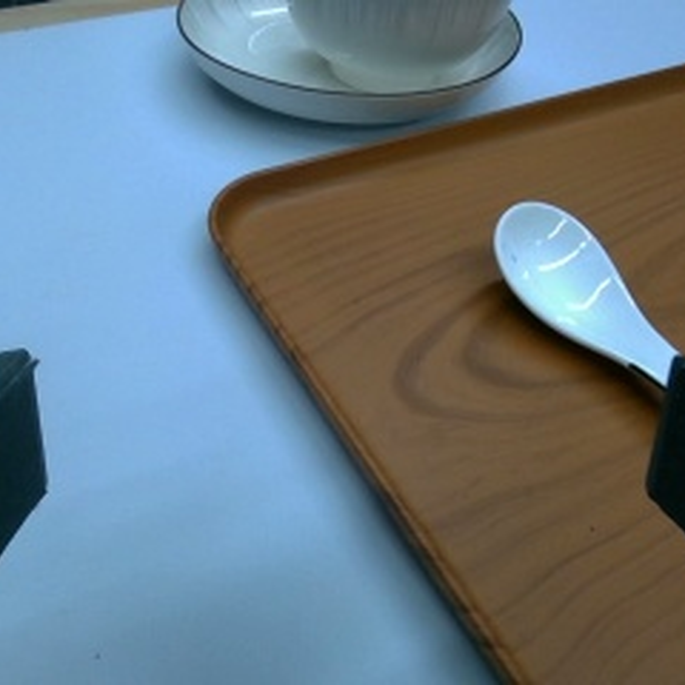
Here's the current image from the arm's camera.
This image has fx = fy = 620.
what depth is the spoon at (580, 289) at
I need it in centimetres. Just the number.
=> 22.1
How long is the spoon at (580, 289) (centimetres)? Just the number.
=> 7.8
